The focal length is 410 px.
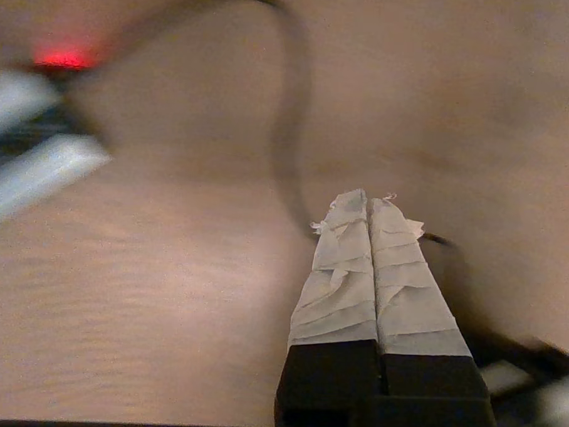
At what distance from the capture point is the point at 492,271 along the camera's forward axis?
2.371 ft

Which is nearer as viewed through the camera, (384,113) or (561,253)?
(384,113)

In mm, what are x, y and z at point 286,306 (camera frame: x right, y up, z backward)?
(5, -140, -613)

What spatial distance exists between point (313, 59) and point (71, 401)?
0.554 m

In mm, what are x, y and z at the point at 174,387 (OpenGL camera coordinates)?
(-160, -255, -606)

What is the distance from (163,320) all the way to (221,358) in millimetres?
112

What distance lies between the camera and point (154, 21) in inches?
17.50

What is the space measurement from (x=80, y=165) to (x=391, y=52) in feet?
1.292

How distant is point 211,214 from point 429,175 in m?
0.331

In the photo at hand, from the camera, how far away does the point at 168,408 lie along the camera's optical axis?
2.026 feet

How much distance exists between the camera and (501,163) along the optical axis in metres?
0.641

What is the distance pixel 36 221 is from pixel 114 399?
27.7cm

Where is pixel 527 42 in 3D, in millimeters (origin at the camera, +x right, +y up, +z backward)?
(366, 257, -579)

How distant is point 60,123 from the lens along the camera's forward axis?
425mm

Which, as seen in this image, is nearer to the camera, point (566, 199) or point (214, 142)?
point (214, 142)

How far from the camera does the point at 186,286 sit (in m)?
0.557

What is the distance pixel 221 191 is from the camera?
0.526 metres

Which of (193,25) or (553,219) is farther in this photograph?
(553,219)

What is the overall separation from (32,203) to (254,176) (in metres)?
0.239

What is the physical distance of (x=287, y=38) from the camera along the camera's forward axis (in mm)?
485

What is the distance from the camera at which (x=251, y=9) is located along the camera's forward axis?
46.5 cm
